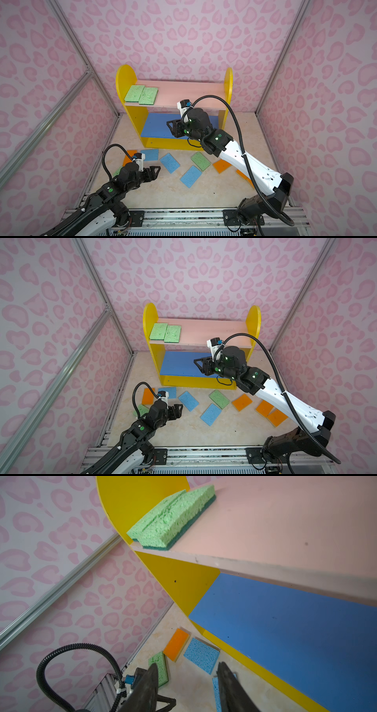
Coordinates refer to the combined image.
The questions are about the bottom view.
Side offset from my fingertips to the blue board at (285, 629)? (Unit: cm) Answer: Right by 22.0 cm
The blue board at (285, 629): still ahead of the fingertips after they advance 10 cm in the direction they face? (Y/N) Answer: Y
